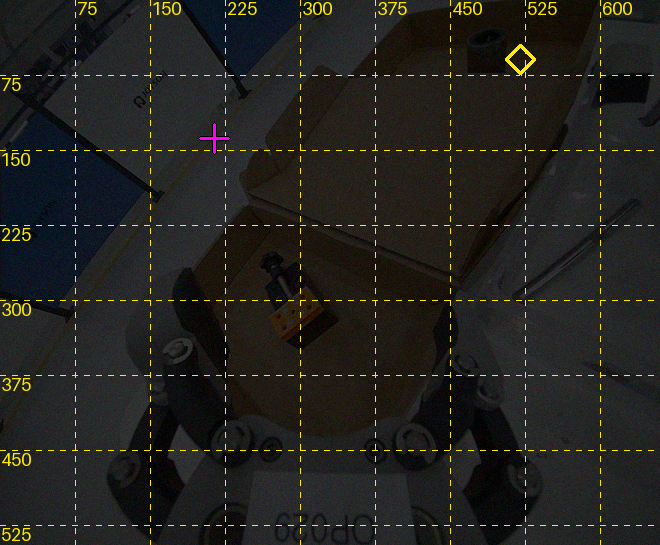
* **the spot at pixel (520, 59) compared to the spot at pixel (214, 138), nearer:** The spot at pixel (520, 59).
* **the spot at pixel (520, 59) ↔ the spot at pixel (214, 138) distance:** 103.0 inches.
